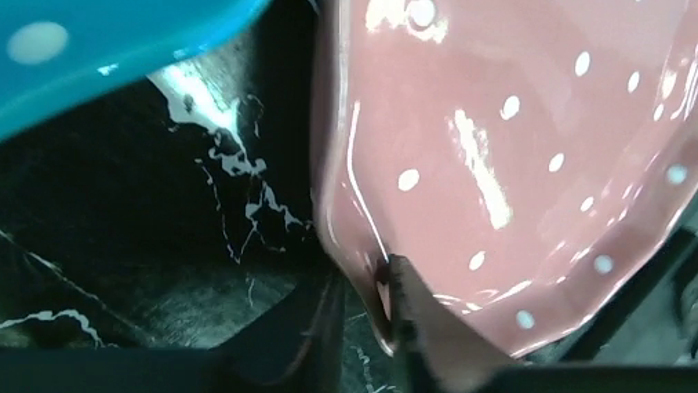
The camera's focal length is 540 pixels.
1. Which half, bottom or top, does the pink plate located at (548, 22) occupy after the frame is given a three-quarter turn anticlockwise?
Bottom
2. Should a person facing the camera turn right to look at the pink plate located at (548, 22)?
No
